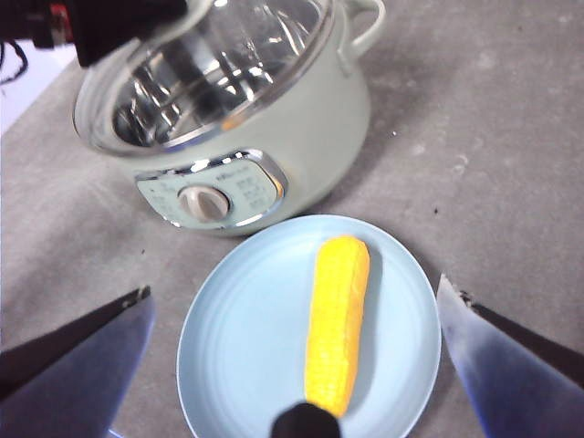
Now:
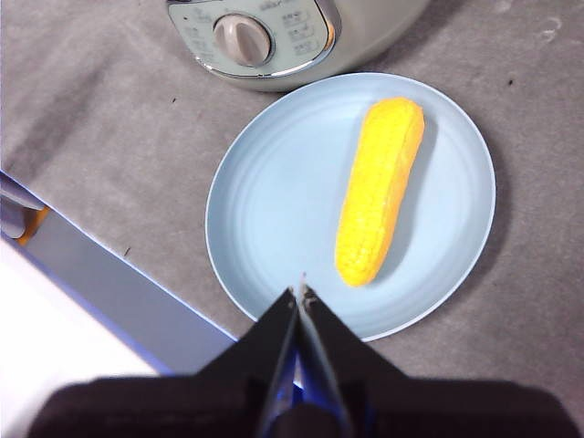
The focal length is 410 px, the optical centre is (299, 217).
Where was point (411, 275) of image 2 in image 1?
[380, 402]
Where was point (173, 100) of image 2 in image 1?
[142, 252]
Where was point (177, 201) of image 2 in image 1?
[148, 351]
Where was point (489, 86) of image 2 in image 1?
[419, 216]
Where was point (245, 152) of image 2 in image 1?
[212, 296]
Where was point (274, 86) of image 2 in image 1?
[235, 232]
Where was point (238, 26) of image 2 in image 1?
[199, 194]
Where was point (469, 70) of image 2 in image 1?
[400, 204]
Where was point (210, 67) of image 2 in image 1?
[177, 225]
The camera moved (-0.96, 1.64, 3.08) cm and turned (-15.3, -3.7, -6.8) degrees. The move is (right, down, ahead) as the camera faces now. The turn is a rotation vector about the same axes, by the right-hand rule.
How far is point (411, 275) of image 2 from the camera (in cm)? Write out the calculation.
Same point in image 1: (380, 402)
Lens distortion: small
Corrected for the turn = (380, 402) rotated by (15.3, 3.7, 6.8) degrees = (385, 292)
Disparity in x = 385 - 411 = -26 px
Pixels from centre = 385 - 299 = 86 px
Depth = (focal length * move right - pixels from centre * move ahead) / disparity = (410 * (-0.96) - 86 * 3.08) / (-26) = (-393.6 - 264.88) / (-26) = -658.48 / (-26) = 25.3 cm
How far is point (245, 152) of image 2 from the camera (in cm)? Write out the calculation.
Same point in image 1: (212, 296)
Lens distortion: small
Corrected for the turn = (212, 296) rotated by (15.3, 3.7, 6.8) degrees = (238, 176)
Disparity in y = 176 - 152 = 24 px
Pixels from centre = 176 - 217 = -41 px
Depth = (focal length * move down - pixels from centre * move ahead) / disparity = (410 * 1.64 - (-41) * 3.08) / 24 = (672.4 - (-126.28)) / 24 = 798.68 / 24 = 33.3 cm
